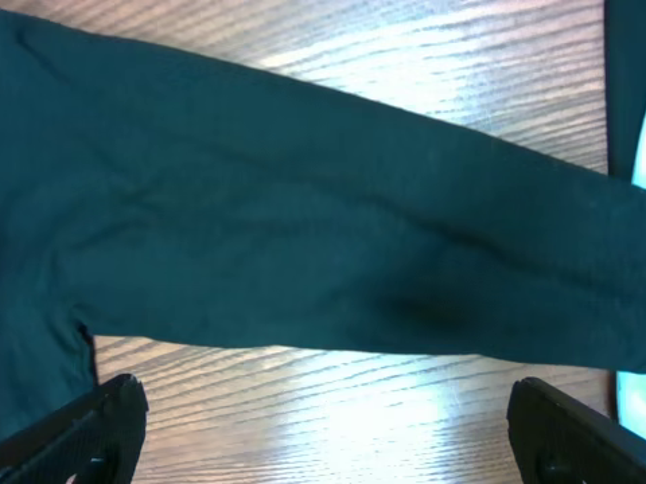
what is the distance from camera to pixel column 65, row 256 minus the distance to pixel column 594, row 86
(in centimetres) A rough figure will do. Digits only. 8
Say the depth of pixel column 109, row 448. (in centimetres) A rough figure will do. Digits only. 8
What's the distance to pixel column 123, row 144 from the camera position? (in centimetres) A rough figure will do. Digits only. 32
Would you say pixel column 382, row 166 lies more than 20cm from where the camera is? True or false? true
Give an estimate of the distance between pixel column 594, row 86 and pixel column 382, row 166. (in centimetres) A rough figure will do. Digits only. 13
